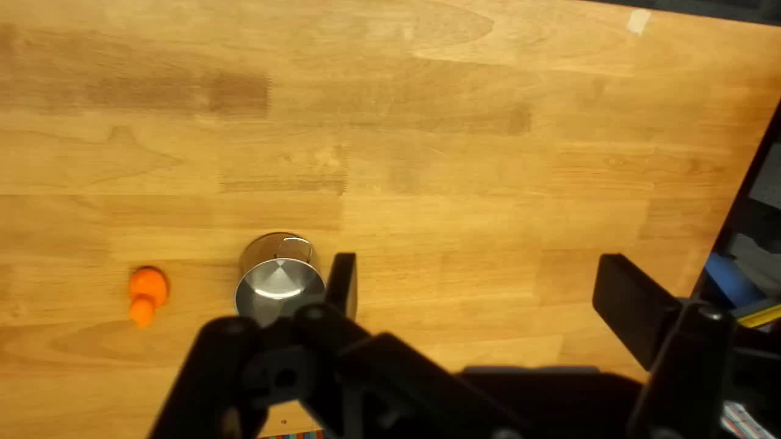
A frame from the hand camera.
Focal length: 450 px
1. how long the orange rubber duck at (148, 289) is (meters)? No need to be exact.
0.06 meters.
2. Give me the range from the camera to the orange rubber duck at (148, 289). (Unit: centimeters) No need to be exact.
47 centimeters.
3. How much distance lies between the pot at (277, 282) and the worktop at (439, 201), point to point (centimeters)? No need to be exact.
21 centimeters.
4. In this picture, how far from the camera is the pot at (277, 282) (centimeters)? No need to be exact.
52 centimeters.
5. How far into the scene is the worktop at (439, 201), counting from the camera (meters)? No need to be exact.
0.54 meters.
